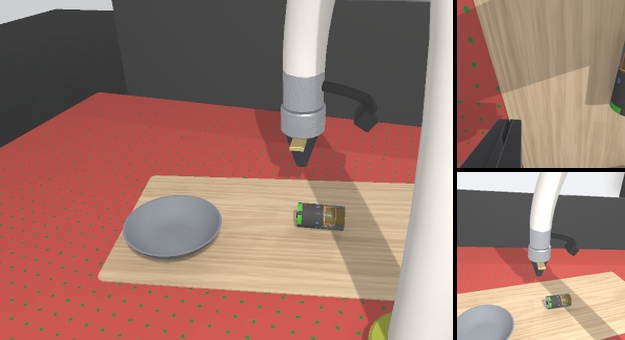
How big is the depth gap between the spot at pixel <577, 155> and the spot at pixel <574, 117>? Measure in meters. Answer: 0.024 metres
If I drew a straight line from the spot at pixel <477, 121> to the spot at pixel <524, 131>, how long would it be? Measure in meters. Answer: 0.055 metres
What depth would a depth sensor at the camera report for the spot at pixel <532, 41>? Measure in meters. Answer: 0.121 metres
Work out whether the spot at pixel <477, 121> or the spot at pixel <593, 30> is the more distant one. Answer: The spot at pixel <477, 121>
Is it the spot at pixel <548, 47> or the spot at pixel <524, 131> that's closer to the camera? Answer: The spot at pixel <548, 47>
